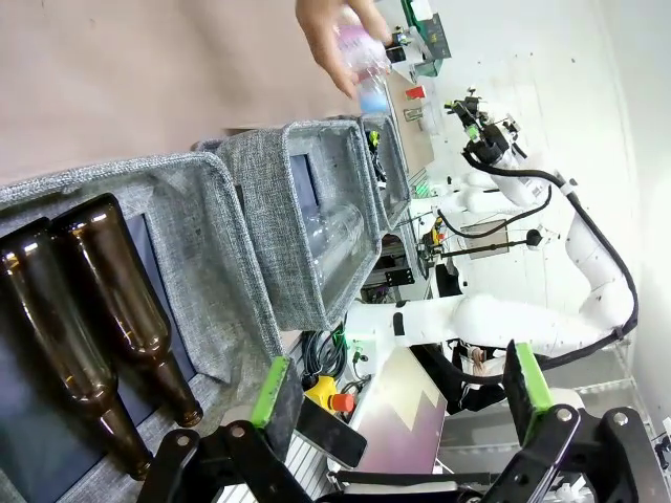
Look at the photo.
<question>Given the surface at x=125, y=335 and the surface at x=533, y=47, return the one closer to the camera.</question>
<answer>The surface at x=125, y=335.</answer>
<question>Give the depth of the surface at x=249, y=266 relative to the camera.</question>
<answer>12.5 inches.</answer>
<question>Please give distance of the surface at x=249, y=266 from the surface at x=502, y=28.</question>
<answer>140.7 inches.</answer>
<question>Q: distance between the surface at x=533, y=47 and the surface at x=354, y=196?</question>
<answer>128.8 inches.</answer>
<question>how far between the surface at x=577, y=446 and the surface at x=439, y=282</question>
<answer>86.5 inches.</answer>
